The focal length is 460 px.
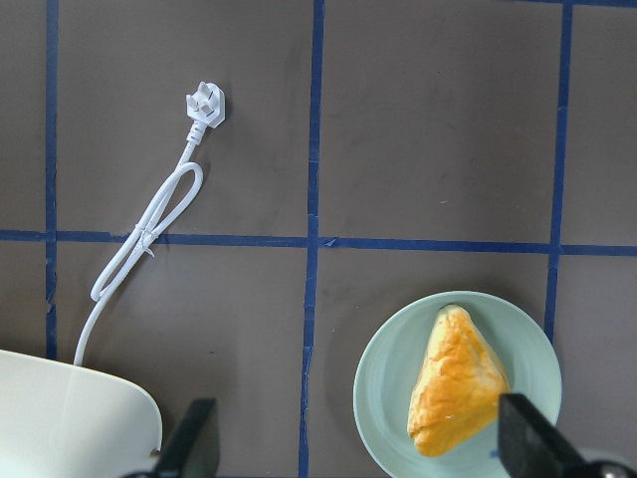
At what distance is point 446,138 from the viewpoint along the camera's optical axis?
1.437 feet

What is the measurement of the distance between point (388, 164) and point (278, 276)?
14.9 centimetres

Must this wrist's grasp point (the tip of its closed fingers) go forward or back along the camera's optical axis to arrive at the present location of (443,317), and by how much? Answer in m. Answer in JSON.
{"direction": "forward", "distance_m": 0.266}

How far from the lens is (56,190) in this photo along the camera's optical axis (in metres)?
0.429

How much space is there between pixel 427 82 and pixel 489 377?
0.901 ft

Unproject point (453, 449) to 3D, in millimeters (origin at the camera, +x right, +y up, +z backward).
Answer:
(129, -205, -450)

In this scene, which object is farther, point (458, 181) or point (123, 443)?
point (458, 181)

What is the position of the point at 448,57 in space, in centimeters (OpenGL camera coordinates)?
(11.9, 17.0, -43.2)

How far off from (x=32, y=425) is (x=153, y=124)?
263 mm

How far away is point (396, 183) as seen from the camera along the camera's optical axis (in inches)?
17.30

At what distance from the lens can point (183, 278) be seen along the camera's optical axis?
0.438 m

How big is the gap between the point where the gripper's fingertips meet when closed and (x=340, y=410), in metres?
0.313

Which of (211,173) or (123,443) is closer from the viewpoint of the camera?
(123,443)

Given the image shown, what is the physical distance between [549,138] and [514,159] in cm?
4.0

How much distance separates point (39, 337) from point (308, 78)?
0.352 m

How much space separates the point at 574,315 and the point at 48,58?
554 mm

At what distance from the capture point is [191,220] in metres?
0.435

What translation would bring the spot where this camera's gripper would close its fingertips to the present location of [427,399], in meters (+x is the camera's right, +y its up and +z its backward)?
(0.084, -0.086, -0.254)

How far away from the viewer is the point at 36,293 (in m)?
0.435

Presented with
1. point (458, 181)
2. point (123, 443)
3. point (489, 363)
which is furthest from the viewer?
point (458, 181)

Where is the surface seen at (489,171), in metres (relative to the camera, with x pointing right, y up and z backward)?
(0.161, 0.064, -0.442)

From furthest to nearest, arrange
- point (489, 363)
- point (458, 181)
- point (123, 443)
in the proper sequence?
point (458, 181), point (489, 363), point (123, 443)

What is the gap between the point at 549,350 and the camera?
0.430 metres

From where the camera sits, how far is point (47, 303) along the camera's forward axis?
43.6 cm

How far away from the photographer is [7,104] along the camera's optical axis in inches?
16.56

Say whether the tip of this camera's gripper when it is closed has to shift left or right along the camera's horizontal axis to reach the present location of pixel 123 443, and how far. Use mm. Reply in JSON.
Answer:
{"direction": "left", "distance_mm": 161}
